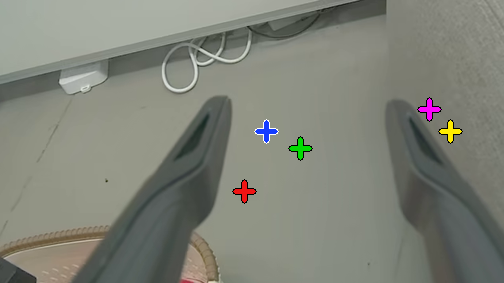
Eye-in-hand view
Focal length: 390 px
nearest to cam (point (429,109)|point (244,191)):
point (429,109)
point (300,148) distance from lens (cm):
60.5
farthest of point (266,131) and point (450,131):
point (266,131)
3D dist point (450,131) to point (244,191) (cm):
39.0
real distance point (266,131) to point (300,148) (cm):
7.2
